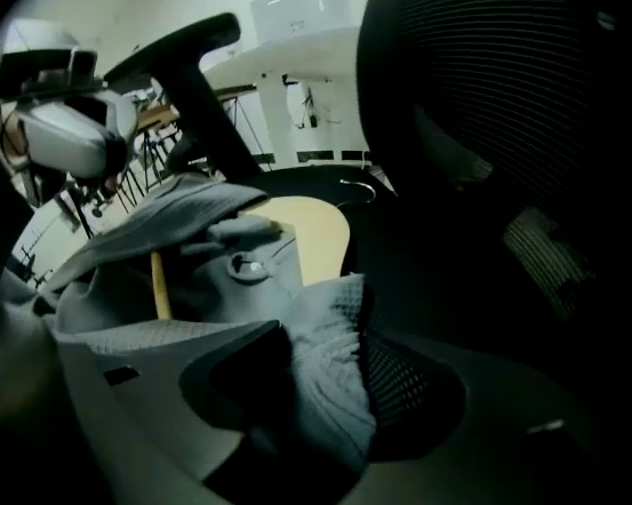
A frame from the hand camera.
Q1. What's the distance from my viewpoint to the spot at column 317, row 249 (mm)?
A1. 126

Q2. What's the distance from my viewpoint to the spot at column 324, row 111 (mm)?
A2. 1171

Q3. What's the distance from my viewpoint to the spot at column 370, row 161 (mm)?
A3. 1416

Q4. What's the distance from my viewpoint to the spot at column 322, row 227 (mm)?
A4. 134

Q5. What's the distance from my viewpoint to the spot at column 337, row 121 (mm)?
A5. 1223

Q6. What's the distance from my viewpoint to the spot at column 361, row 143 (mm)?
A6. 1322

